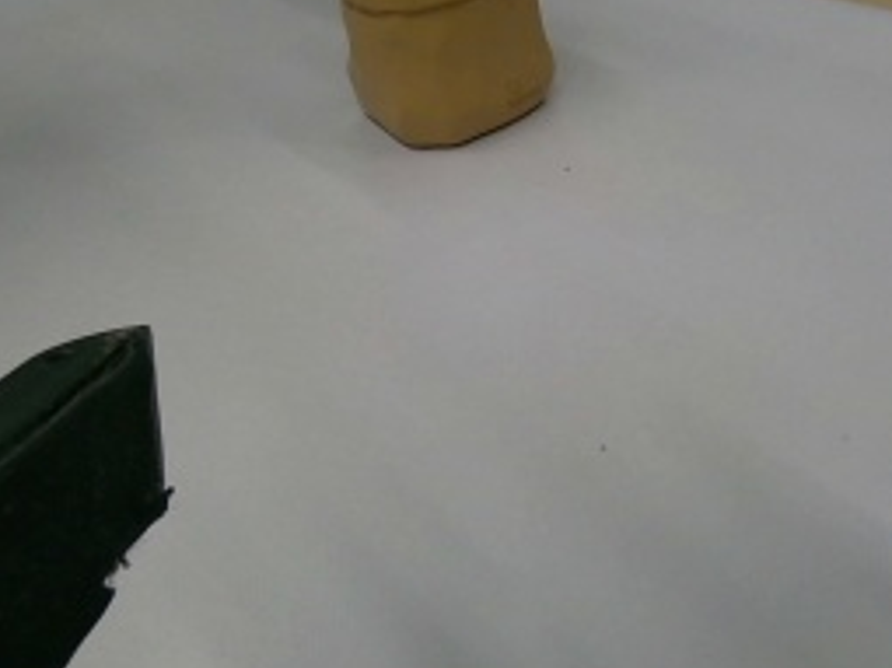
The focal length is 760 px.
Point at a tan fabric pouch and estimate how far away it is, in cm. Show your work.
Position in the image: (452, 57)
Edges: (351, 42), (537, 6)
Apparent size = √((537 − 351)² + (42 − 6)²) = 189 px
Real size ≈ 7.2 cm
Depth = focal length × real size / apparent size = 760 × 7.2 / 189 = 29.0 cm
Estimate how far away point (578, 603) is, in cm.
16.7
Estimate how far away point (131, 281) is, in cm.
26.6
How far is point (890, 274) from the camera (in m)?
0.230
